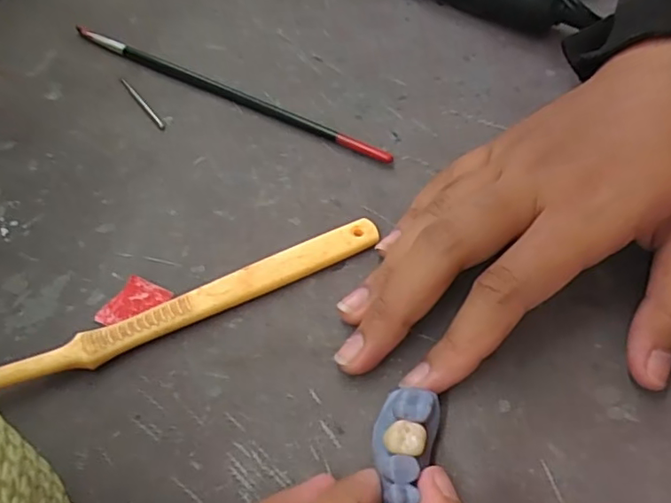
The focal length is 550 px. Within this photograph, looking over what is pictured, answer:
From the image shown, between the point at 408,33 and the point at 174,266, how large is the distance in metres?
0.173

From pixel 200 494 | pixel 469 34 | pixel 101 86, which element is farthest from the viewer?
pixel 469 34

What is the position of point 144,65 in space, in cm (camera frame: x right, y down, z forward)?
(-9.0, -8.8, 26.0)

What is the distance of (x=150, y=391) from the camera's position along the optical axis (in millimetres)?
173

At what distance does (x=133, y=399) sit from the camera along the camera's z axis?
172mm

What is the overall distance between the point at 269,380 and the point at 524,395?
82 mm

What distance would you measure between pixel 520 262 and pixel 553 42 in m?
0.172

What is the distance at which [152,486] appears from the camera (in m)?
0.157

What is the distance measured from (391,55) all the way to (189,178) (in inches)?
4.78

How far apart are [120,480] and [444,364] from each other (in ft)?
0.329

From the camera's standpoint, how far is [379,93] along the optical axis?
0.844ft

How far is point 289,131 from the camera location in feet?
0.787

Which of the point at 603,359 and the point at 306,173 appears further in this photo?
the point at 306,173

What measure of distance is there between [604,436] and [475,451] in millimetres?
41

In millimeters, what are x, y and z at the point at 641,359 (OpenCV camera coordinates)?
(97, 34, 174)

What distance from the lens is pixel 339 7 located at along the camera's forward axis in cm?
29.3

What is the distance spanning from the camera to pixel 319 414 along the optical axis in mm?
171

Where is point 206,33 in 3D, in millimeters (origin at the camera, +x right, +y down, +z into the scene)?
(-64, -109, 277)

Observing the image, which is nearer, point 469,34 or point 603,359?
point 603,359

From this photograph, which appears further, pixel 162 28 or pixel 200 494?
pixel 162 28

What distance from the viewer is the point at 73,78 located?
10.07 inches

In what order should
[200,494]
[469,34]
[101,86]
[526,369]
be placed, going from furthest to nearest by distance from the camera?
[469,34]
[101,86]
[526,369]
[200,494]

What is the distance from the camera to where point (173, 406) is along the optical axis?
0.171m
